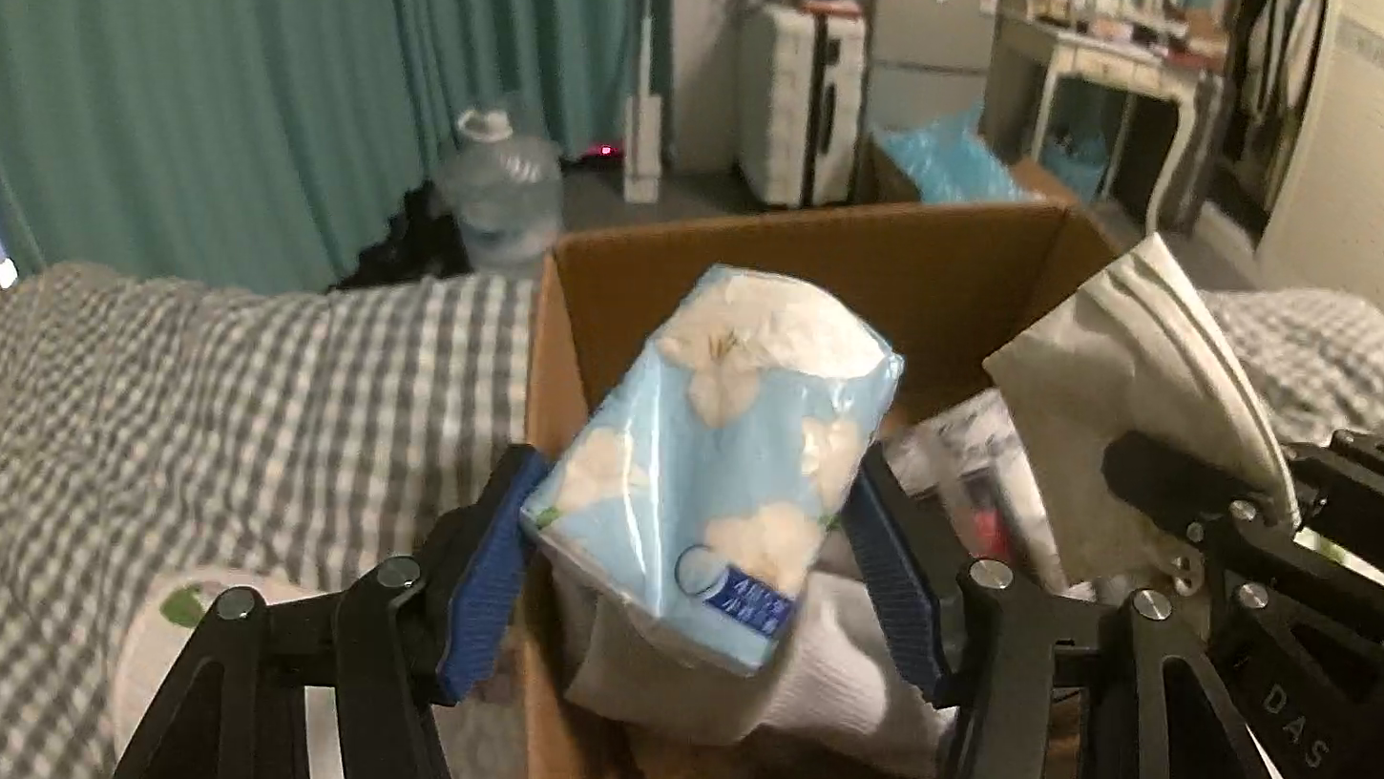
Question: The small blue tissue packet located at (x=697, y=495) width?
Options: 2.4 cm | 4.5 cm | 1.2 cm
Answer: 4.5 cm

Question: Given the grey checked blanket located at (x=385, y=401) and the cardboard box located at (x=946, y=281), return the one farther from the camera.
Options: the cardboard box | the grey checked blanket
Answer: the grey checked blanket

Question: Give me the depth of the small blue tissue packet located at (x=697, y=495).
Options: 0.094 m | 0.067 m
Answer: 0.094 m

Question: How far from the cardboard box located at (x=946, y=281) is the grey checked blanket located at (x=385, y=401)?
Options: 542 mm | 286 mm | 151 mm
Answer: 286 mm

